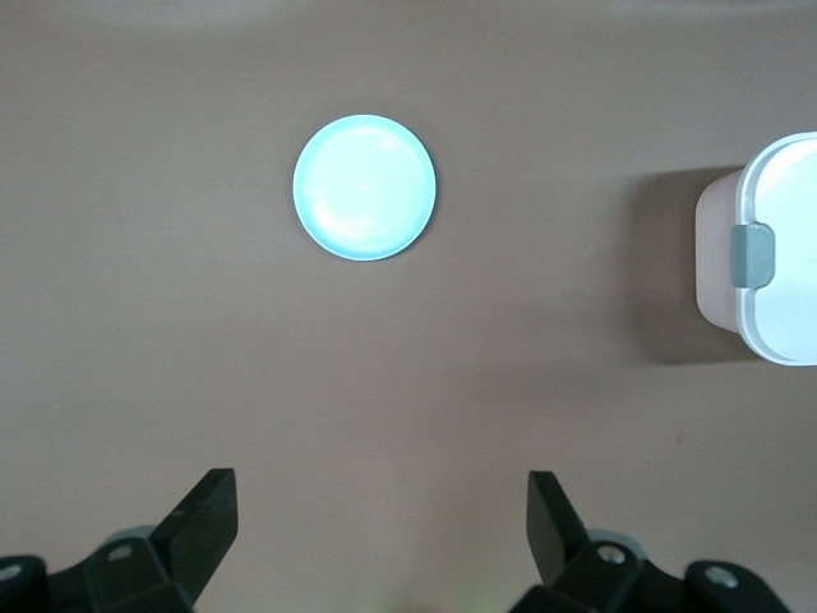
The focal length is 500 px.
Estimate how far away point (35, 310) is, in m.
0.689
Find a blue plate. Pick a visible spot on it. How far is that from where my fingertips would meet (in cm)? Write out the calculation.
Where the fingertips would meet: at (381, 499), depth ≈ 16.4 cm
Blue plate: at (364, 185), depth ≈ 65.0 cm
Forward = object depth − fingertip depth = 65.0 − 16.4 = 48.6 cm
Right of the fingertips ≈ -5.3 cm
Down from the fingertips ≈ -22.8 cm
Total distance = √(forward² + right² + down²) = √(48.6² + (-5.3)² + (-22.8)²) = 53.9 cm
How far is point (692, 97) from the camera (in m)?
0.631
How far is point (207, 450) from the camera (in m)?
0.704
